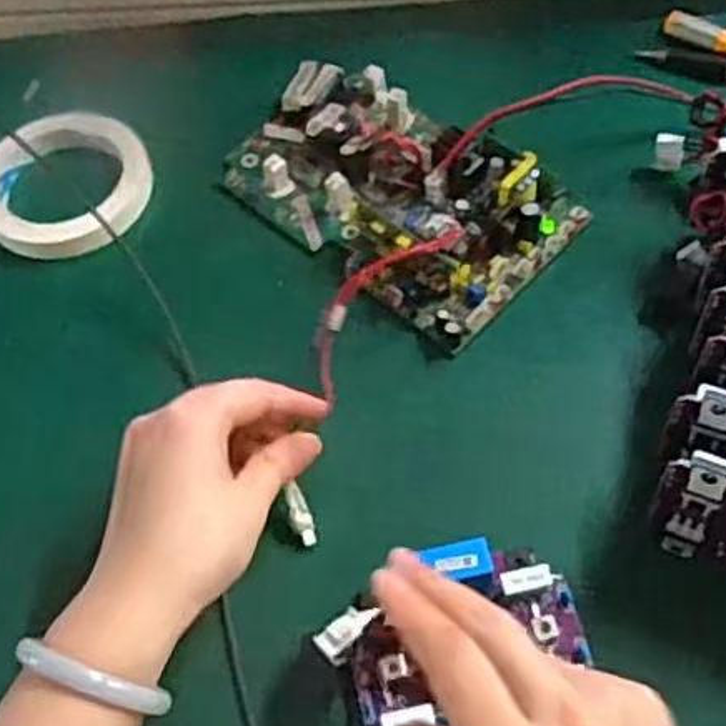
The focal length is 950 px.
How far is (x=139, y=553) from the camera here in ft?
1.27

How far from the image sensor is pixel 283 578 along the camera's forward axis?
0.45m

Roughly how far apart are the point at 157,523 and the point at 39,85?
1.267ft

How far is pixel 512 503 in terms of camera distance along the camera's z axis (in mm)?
464

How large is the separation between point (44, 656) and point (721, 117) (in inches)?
17.03

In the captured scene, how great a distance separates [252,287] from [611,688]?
31.0 centimetres

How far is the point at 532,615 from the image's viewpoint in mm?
426

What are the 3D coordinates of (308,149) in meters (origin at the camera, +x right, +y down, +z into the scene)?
(-0.033, -0.131, 0.583)

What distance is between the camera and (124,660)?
1.212 feet

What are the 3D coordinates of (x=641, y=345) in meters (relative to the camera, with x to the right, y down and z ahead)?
(0.146, -0.009, 0.501)

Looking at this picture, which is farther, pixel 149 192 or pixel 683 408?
pixel 149 192

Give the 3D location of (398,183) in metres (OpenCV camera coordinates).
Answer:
(0.021, -0.105, 0.560)

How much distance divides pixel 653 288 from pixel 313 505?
0.725 ft

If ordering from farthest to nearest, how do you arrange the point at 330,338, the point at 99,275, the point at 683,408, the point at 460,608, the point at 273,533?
the point at 99,275
the point at 330,338
the point at 273,533
the point at 683,408
the point at 460,608

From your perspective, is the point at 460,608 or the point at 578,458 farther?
the point at 578,458

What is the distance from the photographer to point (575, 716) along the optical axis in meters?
0.31

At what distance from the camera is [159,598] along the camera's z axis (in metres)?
0.38

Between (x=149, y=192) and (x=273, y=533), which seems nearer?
(x=273, y=533)

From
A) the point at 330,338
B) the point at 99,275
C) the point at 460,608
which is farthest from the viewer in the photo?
the point at 99,275

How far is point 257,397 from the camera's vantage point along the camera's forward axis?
429 millimetres

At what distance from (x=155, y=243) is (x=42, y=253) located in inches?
2.62

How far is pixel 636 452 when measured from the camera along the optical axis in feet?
1.55

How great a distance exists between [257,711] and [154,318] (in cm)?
23.0
